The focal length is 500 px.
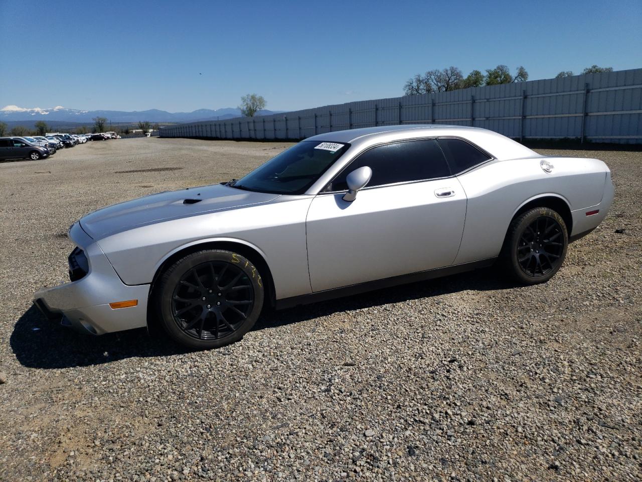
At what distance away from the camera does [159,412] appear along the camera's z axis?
2969 millimetres

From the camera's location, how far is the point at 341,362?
3.47 metres

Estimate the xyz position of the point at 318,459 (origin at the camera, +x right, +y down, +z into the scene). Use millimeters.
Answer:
(-11, 1093, 2502)

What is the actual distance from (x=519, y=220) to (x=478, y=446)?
2.54 m

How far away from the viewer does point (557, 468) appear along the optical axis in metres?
2.37

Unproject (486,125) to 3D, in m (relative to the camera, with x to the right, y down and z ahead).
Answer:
(7.90, -5.50, 23.91)

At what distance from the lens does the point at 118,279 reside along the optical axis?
135 inches

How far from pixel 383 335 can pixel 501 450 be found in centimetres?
145

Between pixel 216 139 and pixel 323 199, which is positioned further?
pixel 216 139

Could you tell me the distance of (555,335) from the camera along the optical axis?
3.71 meters

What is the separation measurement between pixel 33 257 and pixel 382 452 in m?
5.92

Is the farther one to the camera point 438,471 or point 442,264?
point 442,264

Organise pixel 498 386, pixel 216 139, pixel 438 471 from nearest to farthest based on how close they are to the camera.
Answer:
pixel 438 471 < pixel 498 386 < pixel 216 139

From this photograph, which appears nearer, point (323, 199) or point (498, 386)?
point (498, 386)

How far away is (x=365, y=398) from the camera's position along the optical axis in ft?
9.91

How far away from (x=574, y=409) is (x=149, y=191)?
12024mm

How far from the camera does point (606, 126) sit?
18.9 m

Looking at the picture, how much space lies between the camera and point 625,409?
2.78 m

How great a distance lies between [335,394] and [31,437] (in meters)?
1.73

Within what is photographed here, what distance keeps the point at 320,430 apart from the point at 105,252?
6.15 feet

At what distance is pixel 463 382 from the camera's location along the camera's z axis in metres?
3.15

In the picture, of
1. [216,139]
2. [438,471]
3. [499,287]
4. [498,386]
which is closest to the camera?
[438,471]

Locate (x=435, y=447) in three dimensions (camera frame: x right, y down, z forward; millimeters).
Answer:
(587, 1055, 2562)
